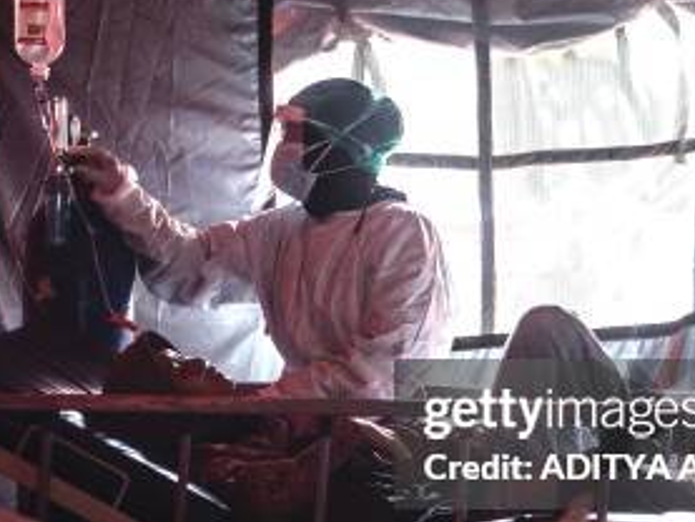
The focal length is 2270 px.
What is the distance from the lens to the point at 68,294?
583cm

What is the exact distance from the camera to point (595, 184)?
7010mm

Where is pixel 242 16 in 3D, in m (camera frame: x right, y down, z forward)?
(-0.32, -0.75, 6.97)

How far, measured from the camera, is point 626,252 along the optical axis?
7.00m

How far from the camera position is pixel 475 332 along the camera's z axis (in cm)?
701

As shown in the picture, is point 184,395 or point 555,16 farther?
point 555,16

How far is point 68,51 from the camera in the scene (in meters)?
6.91

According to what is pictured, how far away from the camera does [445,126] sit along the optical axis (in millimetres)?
7046

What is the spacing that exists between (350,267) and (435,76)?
43.8 inches

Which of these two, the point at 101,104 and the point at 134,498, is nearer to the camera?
the point at 134,498

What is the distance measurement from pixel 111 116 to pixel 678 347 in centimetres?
187

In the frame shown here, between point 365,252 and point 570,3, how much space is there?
1288mm

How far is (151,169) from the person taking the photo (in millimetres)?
6931

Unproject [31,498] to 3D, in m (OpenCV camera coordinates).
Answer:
(-0.71, 0.53, 5.05)

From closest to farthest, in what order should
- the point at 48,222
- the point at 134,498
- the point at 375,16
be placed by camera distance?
the point at 134,498, the point at 48,222, the point at 375,16

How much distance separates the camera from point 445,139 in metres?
7.05

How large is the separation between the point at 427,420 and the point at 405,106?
216cm

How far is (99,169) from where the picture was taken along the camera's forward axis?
604cm

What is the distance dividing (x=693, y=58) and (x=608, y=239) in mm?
610

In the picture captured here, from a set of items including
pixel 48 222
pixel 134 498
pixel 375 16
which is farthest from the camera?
pixel 375 16

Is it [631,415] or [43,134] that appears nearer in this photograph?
[631,415]

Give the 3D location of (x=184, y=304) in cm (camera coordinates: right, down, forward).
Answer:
(-47, 13, 646)

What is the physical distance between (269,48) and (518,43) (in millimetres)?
761
